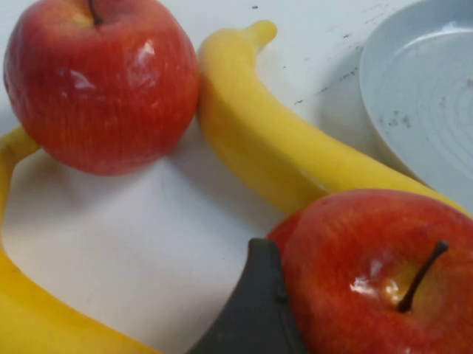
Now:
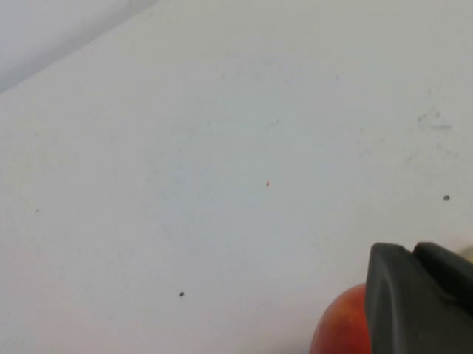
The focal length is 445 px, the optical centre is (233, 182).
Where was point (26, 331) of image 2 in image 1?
out of view
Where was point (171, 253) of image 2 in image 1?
out of view
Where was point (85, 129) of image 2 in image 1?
out of view
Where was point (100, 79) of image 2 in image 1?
out of view
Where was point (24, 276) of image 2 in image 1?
out of view
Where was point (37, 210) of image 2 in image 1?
out of view
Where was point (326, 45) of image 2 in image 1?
out of view
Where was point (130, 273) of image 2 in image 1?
out of view
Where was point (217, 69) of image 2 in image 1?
out of view
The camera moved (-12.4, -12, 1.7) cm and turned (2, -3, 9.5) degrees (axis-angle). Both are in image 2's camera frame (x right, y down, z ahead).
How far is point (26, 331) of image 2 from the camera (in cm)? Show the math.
In image 1: out of view, so can't triangulate
Estimated depth ≈ 27.5 cm
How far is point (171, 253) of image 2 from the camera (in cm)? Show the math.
In image 1: out of view, so can't triangulate
Estimated depth ≈ 29.2 cm
